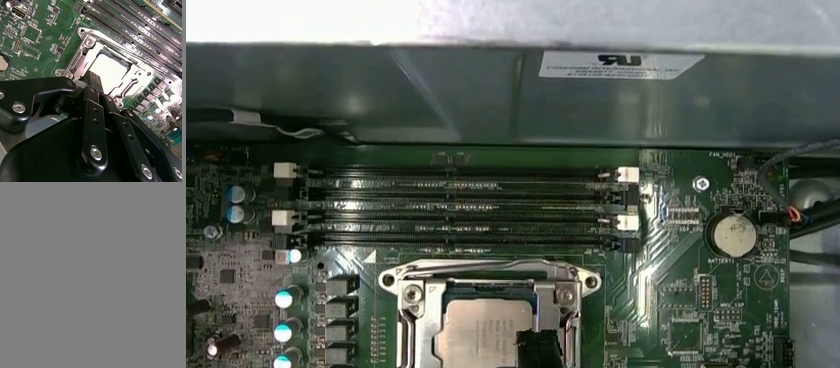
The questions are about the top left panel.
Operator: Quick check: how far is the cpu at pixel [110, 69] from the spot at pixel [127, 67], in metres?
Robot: 0.020 m
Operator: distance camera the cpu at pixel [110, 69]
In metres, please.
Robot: 0.174 m
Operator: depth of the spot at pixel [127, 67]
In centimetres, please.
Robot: 17.6 cm
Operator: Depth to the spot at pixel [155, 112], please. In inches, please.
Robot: 8.2 in
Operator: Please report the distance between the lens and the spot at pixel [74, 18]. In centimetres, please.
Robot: 15.1 cm
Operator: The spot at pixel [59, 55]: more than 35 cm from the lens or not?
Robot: nope
